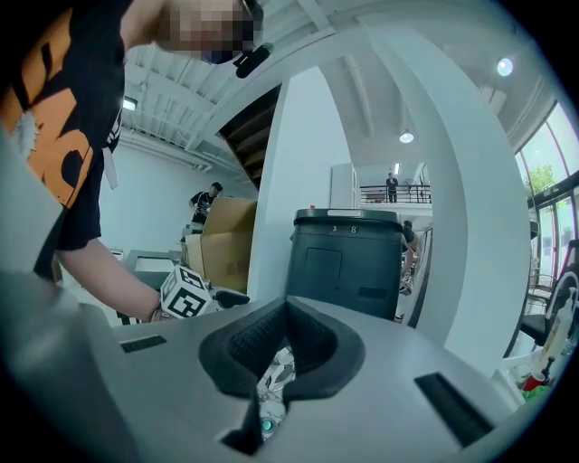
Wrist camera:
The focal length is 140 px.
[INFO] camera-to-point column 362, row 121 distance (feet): 12
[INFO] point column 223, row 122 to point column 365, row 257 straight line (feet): 7
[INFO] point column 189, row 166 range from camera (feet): 9
